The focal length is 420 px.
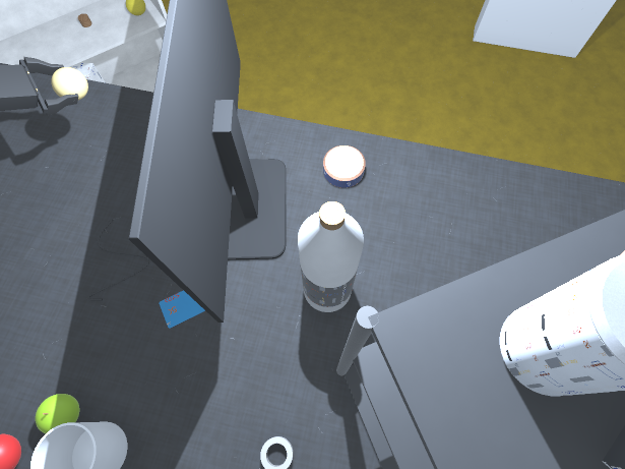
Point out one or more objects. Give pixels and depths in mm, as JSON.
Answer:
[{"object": "card", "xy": [179, 308], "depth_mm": 752}, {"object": "can", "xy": [344, 166], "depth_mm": 827}, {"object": "monitor", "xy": [203, 159], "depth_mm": 522}, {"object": "bottle", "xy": [329, 256], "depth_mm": 518}]

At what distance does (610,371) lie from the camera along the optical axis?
0.210 m

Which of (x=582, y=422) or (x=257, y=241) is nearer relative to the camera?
(x=582, y=422)

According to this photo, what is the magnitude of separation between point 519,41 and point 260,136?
1532 mm

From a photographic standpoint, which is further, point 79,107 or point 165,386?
point 79,107

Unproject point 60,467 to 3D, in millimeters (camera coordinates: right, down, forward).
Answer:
(-373, 345, 622)

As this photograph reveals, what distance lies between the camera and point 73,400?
66.5cm

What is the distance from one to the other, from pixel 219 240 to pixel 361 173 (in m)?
0.350

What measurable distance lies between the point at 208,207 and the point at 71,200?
1.528 ft

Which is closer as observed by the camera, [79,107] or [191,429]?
[191,429]

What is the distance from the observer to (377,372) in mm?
501

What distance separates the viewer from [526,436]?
0.291 m

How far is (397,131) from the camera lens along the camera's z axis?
1.693 metres

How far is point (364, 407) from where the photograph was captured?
0.673 meters

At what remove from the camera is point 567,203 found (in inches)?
32.51

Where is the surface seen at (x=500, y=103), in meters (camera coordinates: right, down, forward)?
(0.795, -0.554, 1.744)

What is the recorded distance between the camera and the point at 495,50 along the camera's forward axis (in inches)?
73.41

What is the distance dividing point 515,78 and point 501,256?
4.431 ft
